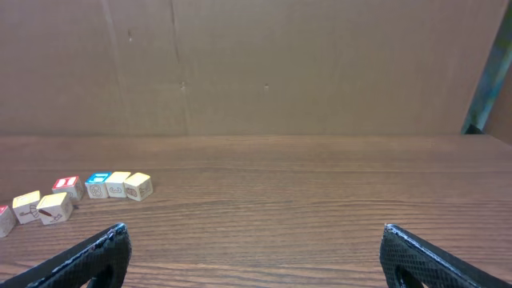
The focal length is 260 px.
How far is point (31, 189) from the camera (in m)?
0.441
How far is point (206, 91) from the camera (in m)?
0.589
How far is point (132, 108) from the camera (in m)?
0.612
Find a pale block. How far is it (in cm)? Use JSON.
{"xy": [56, 206], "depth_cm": 35.8}
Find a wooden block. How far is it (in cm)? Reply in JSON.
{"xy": [26, 202], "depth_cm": 36.0}
